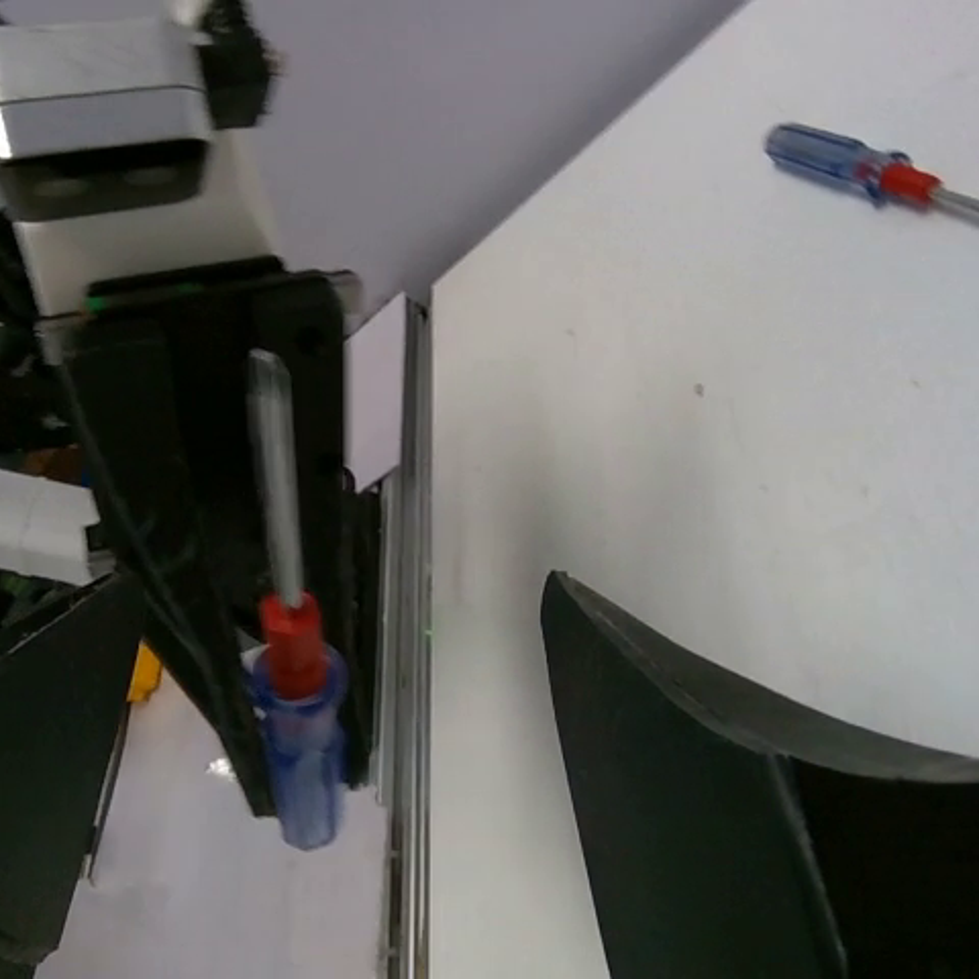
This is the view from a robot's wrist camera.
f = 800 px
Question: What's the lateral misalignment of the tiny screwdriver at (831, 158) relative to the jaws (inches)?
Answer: My estimate is 8.4 inches to the right.

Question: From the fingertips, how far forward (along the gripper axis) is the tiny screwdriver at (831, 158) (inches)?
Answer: Roughly 10.7 inches ahead of the tips.

